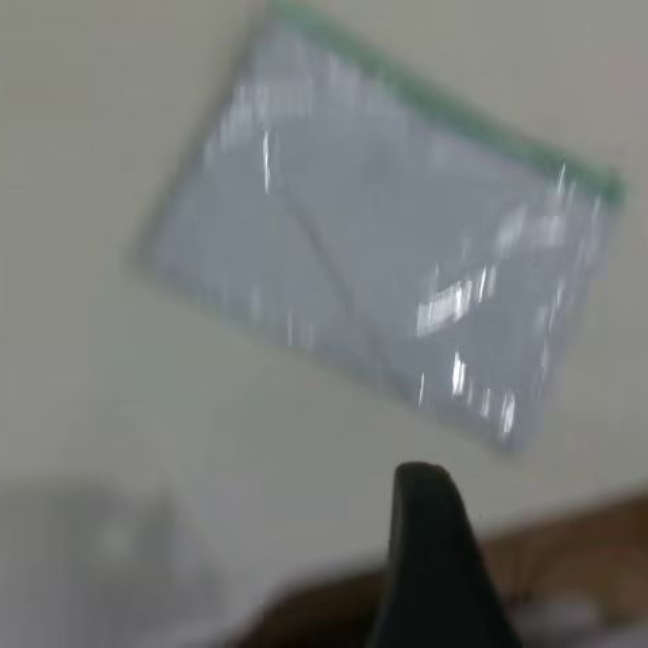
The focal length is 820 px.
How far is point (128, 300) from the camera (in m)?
0.575
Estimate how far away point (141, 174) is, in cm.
59.5
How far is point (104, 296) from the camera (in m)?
0.572
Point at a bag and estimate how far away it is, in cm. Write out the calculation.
Pixel: (385, 258)
Opposite edges: (198, 128), (572, 319)
Span in the image = √((572 − 198)² + (319 − 128)²) = 420 px
True span ≈ 32.1 cm
Depth = focal length × true span / span in the image = 820 × 32.1 / 420 = 62.7 cm
